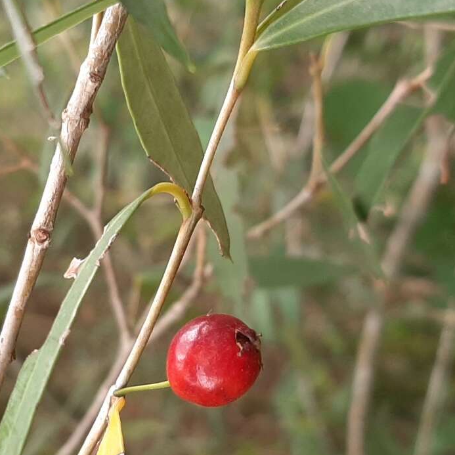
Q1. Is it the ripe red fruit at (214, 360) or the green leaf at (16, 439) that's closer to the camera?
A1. the green leaf

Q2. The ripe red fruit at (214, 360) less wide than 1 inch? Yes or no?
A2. yes

